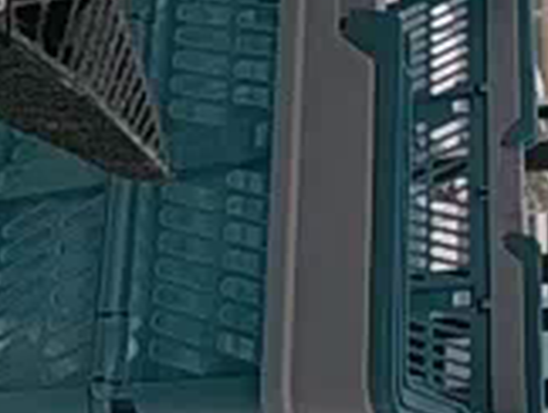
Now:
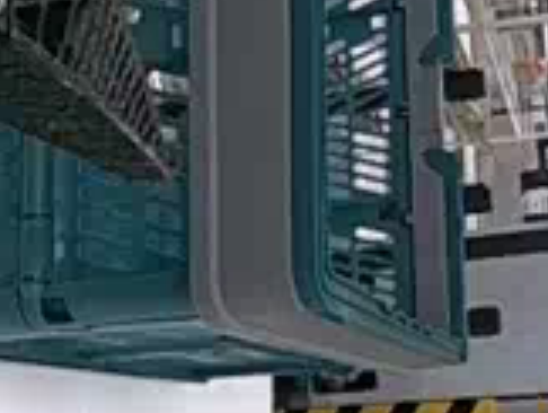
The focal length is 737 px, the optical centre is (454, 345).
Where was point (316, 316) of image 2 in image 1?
out of view
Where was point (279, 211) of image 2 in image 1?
[356, 319]
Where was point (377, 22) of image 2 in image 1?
[458, 106]
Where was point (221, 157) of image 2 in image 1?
[299, 260]
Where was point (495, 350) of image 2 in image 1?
out of view
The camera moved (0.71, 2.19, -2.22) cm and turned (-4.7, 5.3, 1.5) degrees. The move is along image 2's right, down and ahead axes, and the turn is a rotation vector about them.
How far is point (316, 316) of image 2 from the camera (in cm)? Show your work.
Same point in image 1: out of view, so can't triangulate
Depth ≈ 30.4 cm
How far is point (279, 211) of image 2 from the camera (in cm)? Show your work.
Same point in image 1: (356, 319)
Lens distortion: small
Corrected for the turn = (356, 319) rotated by (4.7, -5.3, -1.5) degrees = (283, 261)
Shift in y = 261 - 211 = 50 px
Pixels from centre = 261 - 345 = -84 px
Depth = (focal length · move down - pixels from centre · move ahead) / shift = (737 · 2.19 - (-84) · (-2.22)) / 50 = (1614.03 - 186.48) / 50 = 1427.55 / 50 = 28.6 cm
